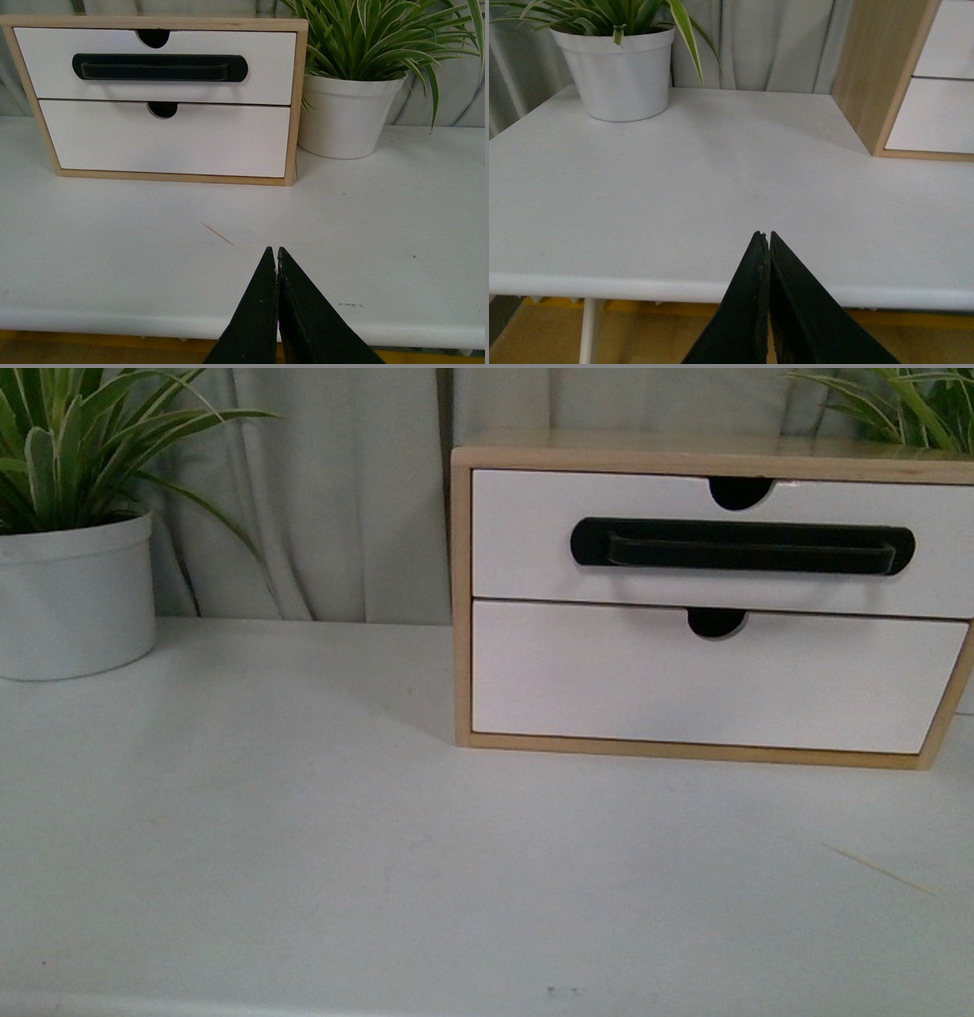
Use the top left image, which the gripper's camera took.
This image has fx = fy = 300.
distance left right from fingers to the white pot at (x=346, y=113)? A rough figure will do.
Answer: Probably 15 cm right.
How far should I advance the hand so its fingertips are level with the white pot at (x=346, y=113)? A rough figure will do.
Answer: 38 cm from the fingertips.
